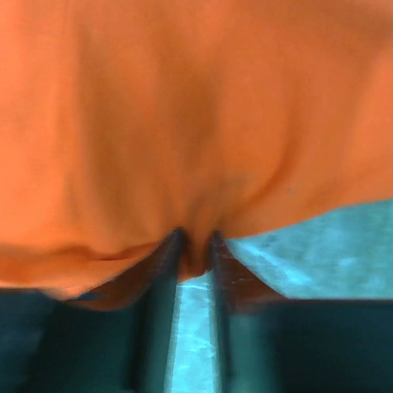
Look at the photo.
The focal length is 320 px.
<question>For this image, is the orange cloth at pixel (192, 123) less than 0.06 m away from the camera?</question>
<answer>No.</answer>
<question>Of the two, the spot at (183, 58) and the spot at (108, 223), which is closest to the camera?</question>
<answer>The spot at (183, 58).</answer>
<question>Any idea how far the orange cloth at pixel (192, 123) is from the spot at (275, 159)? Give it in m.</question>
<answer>Roughly 0.038 m.</answer>
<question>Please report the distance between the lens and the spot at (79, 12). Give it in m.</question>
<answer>Roughly 0.114 m.</answer>
